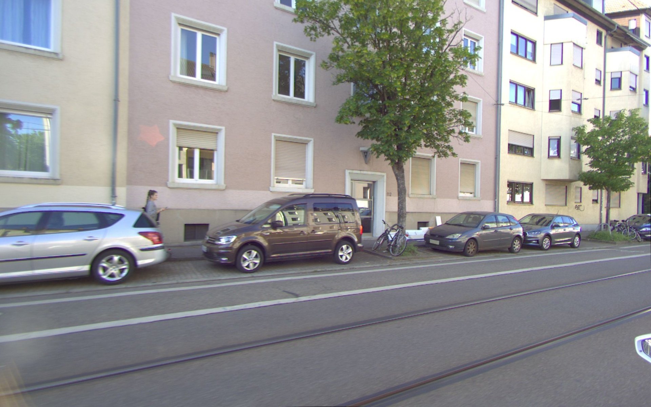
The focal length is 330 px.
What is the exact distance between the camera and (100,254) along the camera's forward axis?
20.4 ft

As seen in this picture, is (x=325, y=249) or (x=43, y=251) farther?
(x=325, y=249)

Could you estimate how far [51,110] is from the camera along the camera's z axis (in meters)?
8.82

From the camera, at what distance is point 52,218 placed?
590cm

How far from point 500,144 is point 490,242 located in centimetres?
873

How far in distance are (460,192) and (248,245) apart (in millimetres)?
13070

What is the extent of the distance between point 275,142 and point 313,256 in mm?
4565

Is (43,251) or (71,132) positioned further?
(71,132)

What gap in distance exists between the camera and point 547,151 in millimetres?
20421

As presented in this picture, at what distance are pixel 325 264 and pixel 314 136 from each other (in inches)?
221

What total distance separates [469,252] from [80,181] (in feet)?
39.5

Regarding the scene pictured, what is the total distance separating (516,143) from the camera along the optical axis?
19.5 metres

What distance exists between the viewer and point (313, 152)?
12.7 meters

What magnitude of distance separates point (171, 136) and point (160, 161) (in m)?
0.85

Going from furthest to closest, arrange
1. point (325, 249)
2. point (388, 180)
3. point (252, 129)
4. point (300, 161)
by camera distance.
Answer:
point (388, 180), point (300, 161), point (252, 129), point (325, 249)

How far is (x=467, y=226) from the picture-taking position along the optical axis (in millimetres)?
11563

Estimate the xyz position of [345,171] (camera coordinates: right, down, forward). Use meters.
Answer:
(0.69, -1.33, 13.41)

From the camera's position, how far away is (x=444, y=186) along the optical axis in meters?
16.4

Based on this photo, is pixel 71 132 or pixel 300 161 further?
pixel 300 161

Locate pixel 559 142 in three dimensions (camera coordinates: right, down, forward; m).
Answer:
(13.95, -3.64, 20.10)

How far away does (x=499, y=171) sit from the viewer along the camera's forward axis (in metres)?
18.6

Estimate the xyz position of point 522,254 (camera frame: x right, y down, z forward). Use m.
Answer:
(6.60, 1.60, 11.35)

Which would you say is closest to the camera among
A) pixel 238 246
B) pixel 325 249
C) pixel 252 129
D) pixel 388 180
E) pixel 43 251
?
pixel 43 251
